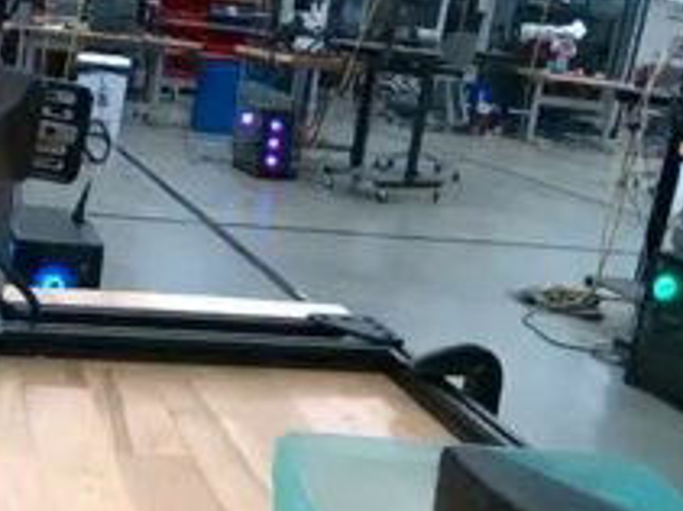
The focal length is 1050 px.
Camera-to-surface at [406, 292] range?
About 451 cm.
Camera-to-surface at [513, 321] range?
About 437 cm.
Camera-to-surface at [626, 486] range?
About 54 cm.
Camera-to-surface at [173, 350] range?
About 78 cm.
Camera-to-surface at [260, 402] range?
About 73 cm.
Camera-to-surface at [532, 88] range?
About 629 cm.
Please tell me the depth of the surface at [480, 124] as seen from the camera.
Maybe 641 cm.
